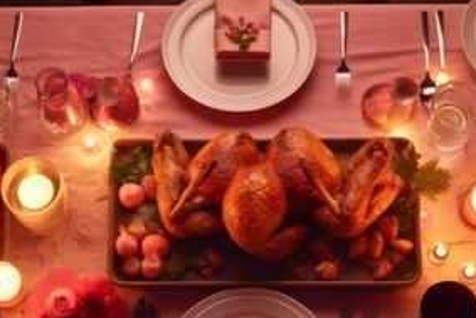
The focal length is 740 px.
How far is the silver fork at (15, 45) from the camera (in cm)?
243.2
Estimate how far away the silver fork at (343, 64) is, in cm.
243.0
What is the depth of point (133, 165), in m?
2.244
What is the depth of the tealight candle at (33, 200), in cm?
217.8
